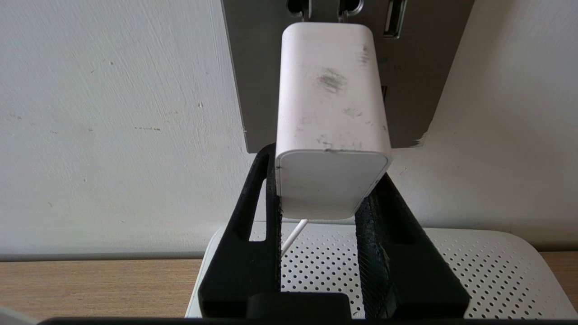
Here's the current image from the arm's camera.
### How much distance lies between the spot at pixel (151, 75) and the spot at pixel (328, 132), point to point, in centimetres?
10.2 centimetres

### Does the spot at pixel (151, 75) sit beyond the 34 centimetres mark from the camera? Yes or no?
No

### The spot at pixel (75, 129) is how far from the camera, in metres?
0.162 metres

